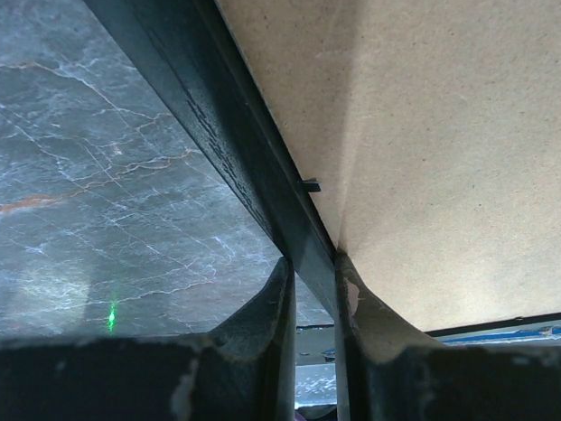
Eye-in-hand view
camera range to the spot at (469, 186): 11.2 cm
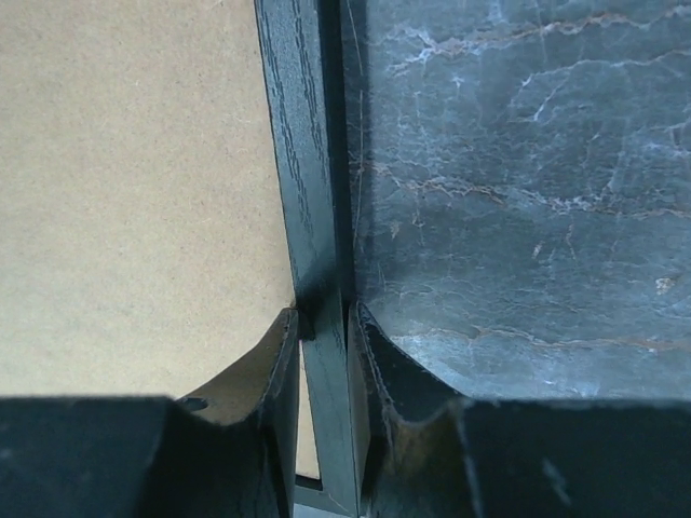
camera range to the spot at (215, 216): 14.4 cm
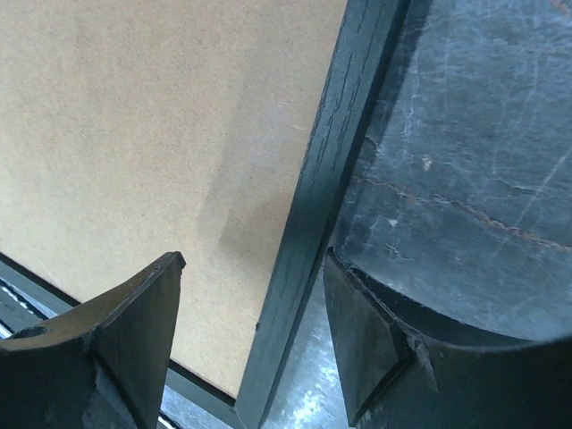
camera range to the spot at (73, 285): 23.3 cm
